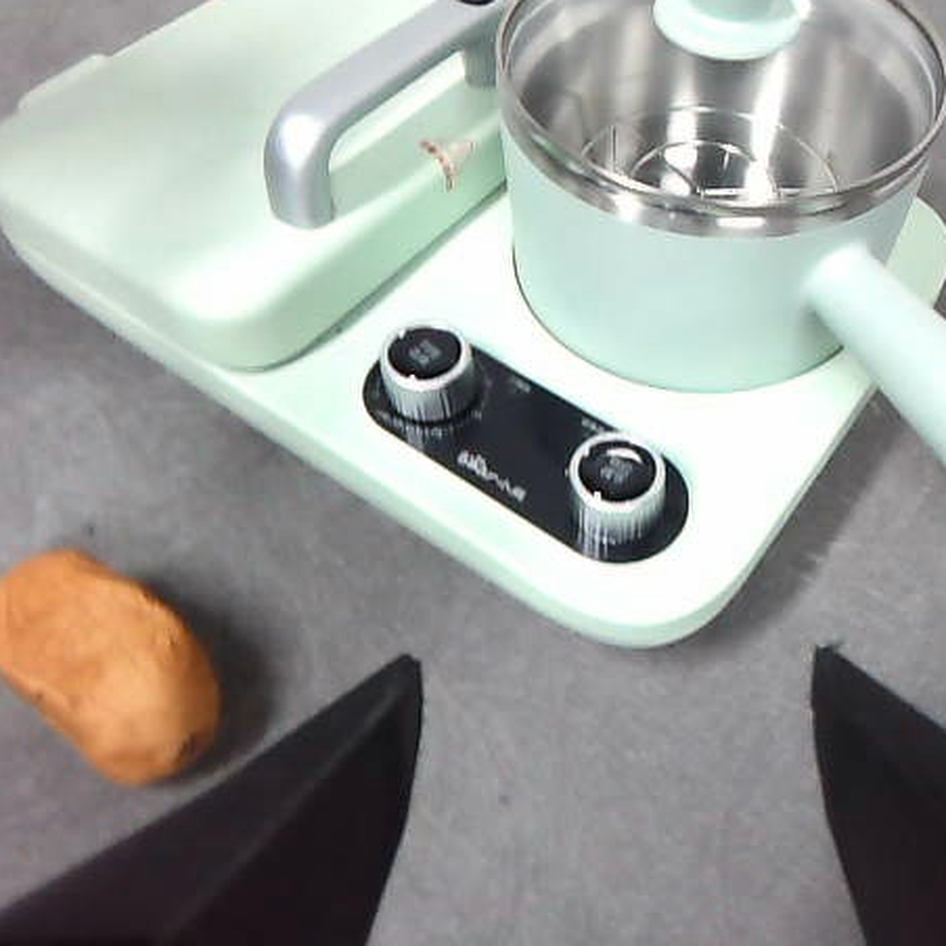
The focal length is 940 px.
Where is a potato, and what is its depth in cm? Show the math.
Position in the image: (101, 666)
Edge pixels: (10, 569), (201, 754)
Size in pixels = √((201 − 10)² + (754 − 569)²) = 266 px
Physical size ≈ 9.1 cm
Depth = focal length × physical size / size in pixels = 940 × 9.1 / 266 = 32.2 cm
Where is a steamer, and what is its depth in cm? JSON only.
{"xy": [704, 273], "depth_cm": 30.8}
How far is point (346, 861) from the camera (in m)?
0.10
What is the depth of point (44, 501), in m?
0.39
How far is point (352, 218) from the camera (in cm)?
36.2
